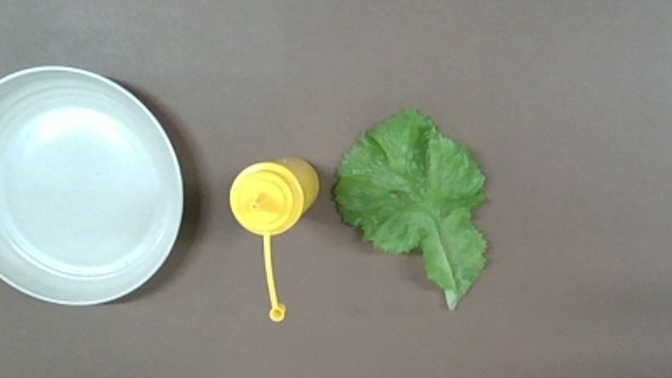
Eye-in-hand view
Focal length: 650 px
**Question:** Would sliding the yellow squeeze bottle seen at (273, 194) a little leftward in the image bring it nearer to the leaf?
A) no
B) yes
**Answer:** A

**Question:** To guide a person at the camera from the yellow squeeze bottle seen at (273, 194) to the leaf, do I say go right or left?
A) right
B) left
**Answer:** A

